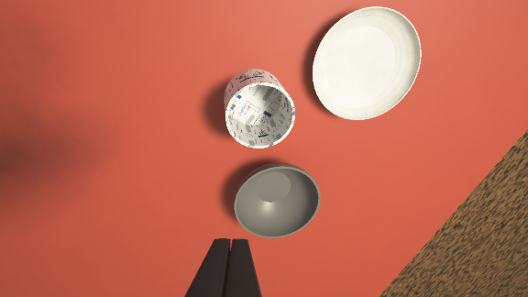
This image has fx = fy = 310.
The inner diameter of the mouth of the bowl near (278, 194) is 11.9cm.
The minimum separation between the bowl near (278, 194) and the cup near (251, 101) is 4.4cm.
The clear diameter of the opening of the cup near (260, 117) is 7.5cm.
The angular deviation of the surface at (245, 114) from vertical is 90 deg.
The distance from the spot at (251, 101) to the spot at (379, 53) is 18.3cm.
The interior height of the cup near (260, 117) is 6.6cm.
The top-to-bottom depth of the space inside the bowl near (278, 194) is 4.3cm.
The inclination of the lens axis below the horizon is 62 deg.
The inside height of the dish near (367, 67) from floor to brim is 2.1cm.
